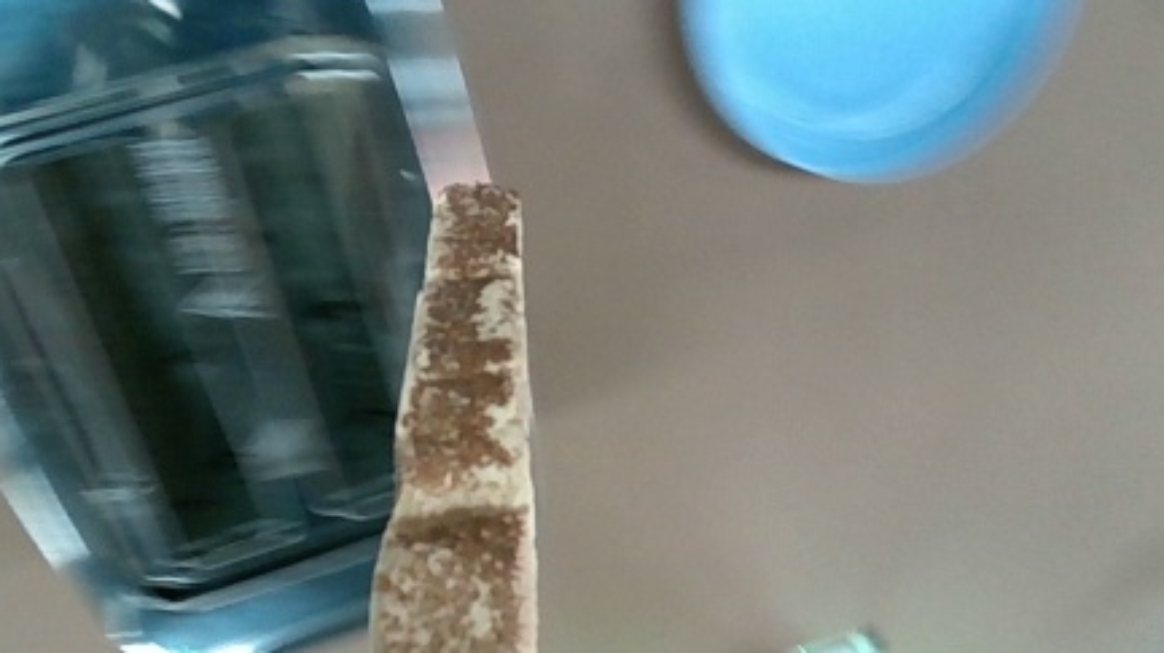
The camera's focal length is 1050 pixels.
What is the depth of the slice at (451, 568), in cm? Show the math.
True size ≈ 1.9 cm
Edges: (377, 568), (536, 568)
Apparent size = 536 - 377 = 159 px
Distance = focal length × true size / apparent size = 1050 × 1.9 / 159 = 12.5 cm
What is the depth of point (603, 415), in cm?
57.8
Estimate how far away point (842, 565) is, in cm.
68.6
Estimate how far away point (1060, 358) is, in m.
0.660
